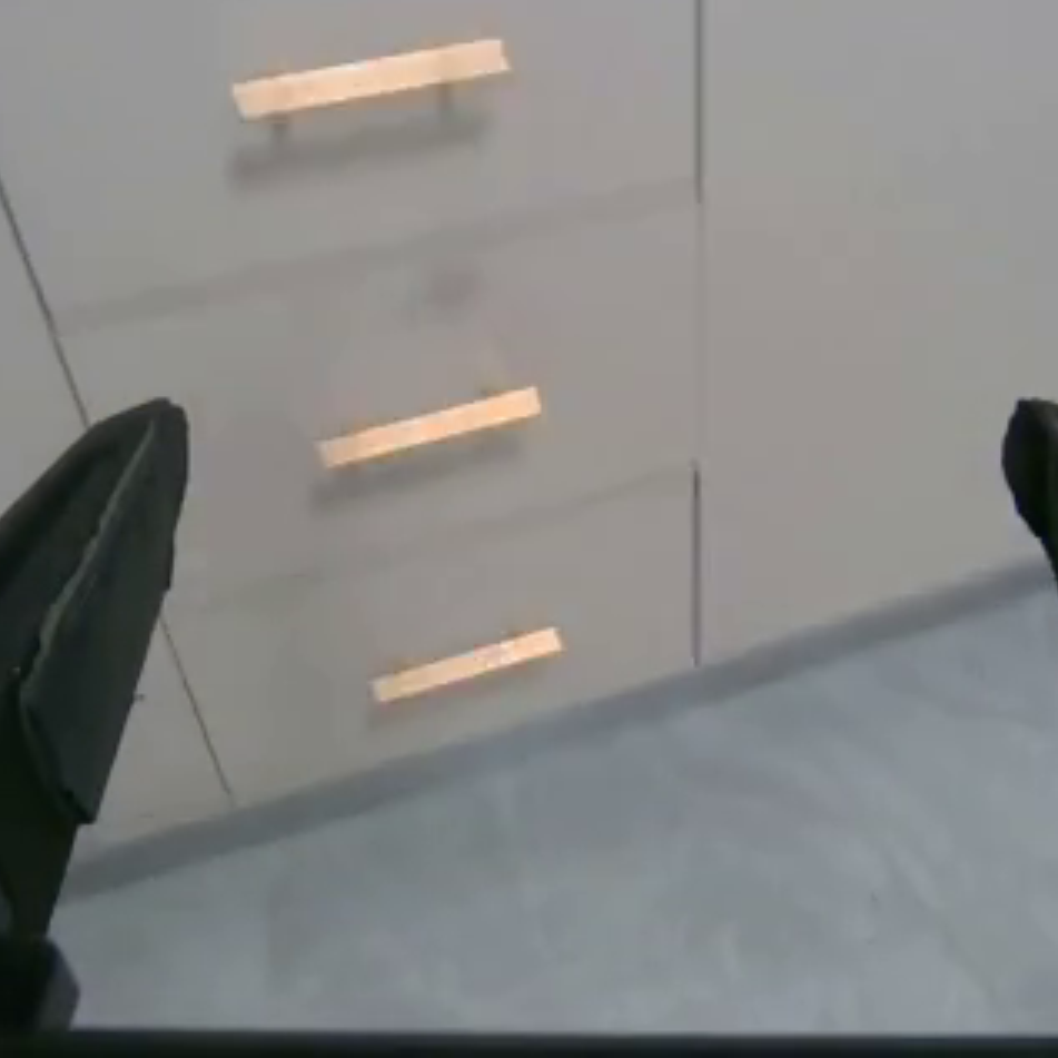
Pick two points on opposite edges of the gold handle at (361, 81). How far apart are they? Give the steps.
Actual span ≈ 16.3 cm
Opposite edges: (237, 103), (507, 56)
Span in pixels = sqrt((507 - 237)^2 + (103 - 56)^2) = 274 px
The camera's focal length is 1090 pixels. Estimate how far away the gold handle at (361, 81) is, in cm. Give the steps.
Distance from the camera = focal length * actual span / span in pixels = 1090 * 16.3 / 274 = 64.8 cm
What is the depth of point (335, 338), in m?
0.73
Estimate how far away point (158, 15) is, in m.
0.58
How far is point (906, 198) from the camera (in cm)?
84.1
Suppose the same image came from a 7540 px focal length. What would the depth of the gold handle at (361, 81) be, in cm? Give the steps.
Distance from the camera = focal length * actual span / span in pixels = 7540 * 16.3 / 274 = 448.5 cm
